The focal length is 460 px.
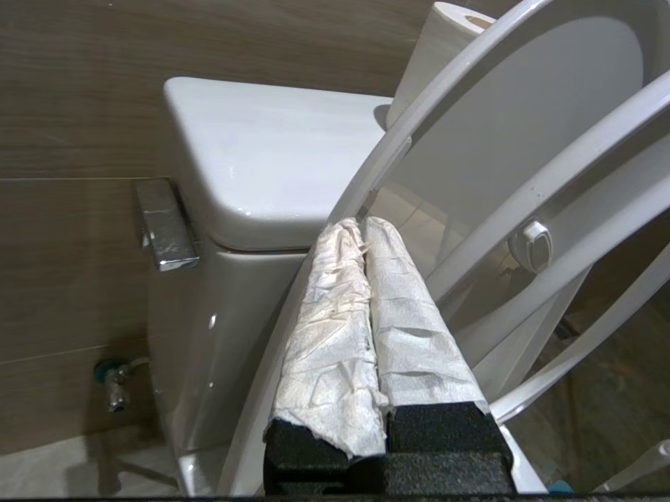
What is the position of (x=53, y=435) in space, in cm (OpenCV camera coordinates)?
(-49.1, 32.2, 76.1)

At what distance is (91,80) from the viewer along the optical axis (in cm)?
42.6

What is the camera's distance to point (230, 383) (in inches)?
14.58

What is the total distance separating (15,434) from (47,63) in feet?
2.06

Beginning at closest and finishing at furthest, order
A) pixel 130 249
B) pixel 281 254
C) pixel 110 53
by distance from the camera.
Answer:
pixel 281 254
pixel 110 53
pixel 130 249

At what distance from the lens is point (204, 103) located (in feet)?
1.12

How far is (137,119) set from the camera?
0.47 metres

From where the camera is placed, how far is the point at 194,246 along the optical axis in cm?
29.3

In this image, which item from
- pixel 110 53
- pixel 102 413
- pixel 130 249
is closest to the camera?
pixel 110 53

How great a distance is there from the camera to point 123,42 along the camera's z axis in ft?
1.38

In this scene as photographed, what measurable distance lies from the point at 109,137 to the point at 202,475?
1.175 feet

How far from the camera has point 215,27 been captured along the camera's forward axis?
44.7 centimetres

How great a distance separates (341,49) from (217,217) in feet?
1.13

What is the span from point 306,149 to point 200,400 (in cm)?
22.6

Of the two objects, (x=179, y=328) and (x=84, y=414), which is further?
(x=84, y=414)

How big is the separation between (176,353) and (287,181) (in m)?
0.20

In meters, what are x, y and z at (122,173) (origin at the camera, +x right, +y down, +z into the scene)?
(-0.239, -0.088, 0.500)

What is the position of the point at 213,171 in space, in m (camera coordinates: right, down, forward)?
(-0.075, -0.050, 0.278)

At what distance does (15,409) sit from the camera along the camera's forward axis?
68.2 centimetres

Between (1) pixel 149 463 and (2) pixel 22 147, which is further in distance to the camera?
(1) pixel 149 463

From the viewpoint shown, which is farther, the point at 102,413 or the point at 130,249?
the point at 102,413

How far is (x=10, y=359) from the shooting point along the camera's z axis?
2.005 ft

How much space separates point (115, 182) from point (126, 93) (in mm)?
107
